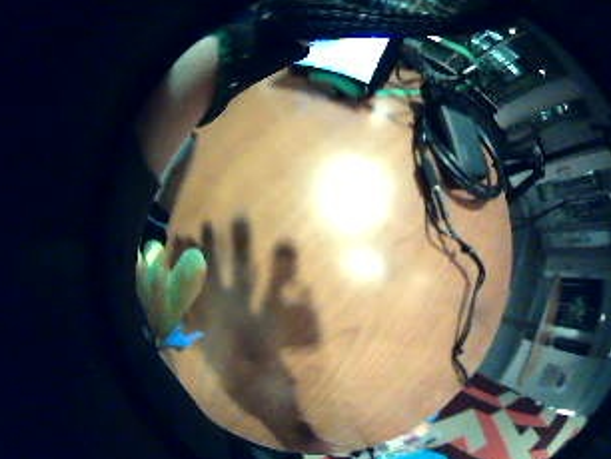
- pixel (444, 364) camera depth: 10.4 cm.
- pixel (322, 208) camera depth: 15.0 cm.
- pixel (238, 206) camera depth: 15.9 cm.
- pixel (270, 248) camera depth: 14.9 cm.
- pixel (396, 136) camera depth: 15.6 cm.
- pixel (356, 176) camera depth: 15.2 cm.
